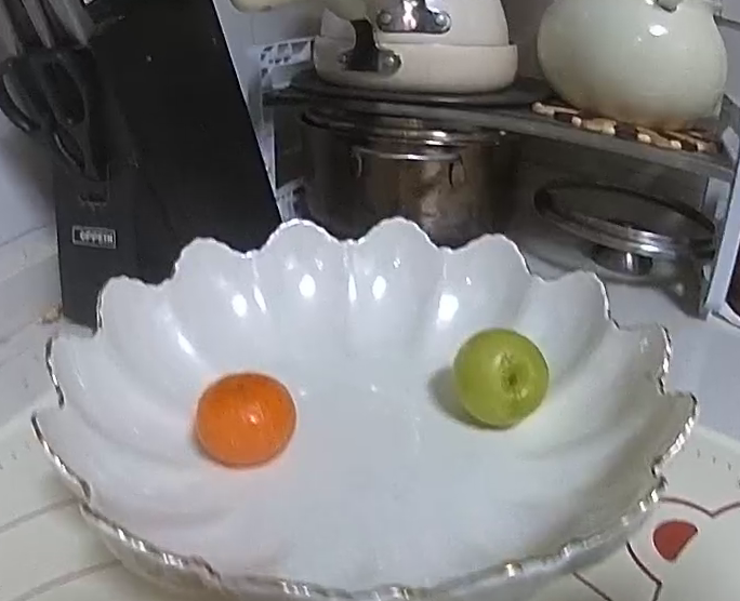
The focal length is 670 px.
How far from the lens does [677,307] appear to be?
51.0cm

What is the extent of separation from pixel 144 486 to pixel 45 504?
66 mm

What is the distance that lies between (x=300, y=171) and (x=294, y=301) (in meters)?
0.273

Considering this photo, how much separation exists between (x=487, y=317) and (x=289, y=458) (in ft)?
0.497

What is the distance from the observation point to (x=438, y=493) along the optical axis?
0.953 ft

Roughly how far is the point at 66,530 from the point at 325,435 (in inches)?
5.31

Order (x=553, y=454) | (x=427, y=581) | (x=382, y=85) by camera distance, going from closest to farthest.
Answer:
(x=427, y=581) → (x=553, y=454) → (x=382, y=85)

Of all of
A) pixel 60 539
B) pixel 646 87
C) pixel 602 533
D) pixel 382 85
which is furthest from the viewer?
pixel 382 85

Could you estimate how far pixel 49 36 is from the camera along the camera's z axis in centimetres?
33.7

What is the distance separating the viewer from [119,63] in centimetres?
34.9

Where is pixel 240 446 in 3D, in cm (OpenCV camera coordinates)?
(-5.8, 6.4, 28.8)

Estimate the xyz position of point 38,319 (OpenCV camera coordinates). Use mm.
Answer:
(-245, 2, 456)

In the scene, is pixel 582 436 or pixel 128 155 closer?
pixel 582 436

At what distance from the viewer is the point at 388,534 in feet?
0.874

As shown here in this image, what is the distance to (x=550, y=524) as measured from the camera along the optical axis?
0.262m

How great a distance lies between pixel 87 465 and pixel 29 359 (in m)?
0.211

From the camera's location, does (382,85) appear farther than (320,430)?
Yes

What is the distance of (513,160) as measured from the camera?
569 mm

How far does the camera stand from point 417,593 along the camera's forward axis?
174mm

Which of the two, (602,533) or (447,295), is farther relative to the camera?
(447,295)

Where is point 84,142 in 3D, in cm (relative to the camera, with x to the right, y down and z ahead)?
(-16.6, -10.4, 37.1)

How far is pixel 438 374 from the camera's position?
37.4 centimetres

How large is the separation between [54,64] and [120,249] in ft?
0.426
